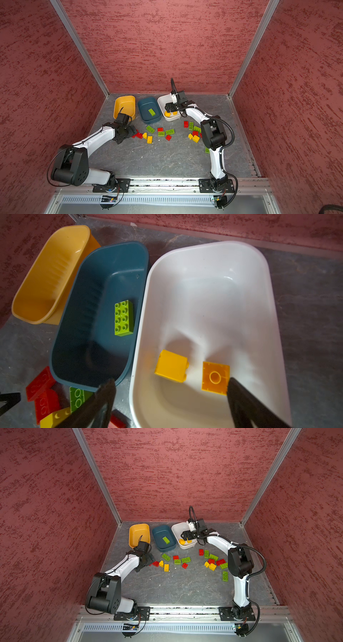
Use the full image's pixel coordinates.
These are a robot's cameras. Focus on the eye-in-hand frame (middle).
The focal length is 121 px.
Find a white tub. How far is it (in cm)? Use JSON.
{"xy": [204, 247], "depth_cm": 18.0}
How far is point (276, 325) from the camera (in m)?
0.126
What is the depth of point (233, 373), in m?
0.178
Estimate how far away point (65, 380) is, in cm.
18.4
